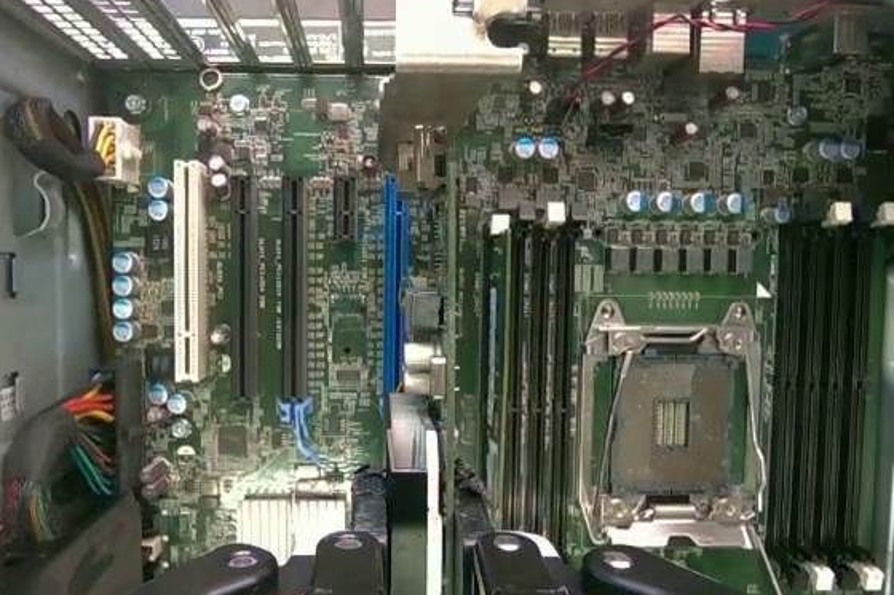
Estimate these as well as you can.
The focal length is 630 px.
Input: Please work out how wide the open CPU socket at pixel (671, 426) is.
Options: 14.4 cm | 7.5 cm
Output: 7.5 cm
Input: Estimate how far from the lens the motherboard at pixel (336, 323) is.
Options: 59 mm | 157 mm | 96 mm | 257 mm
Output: 257 mm
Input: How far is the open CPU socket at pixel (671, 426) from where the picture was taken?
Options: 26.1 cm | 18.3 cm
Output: 26.1 cm
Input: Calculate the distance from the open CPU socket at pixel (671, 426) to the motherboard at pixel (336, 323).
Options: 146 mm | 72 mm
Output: 146 mm
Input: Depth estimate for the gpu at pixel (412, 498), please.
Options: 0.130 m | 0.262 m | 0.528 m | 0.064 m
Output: 0.130 m
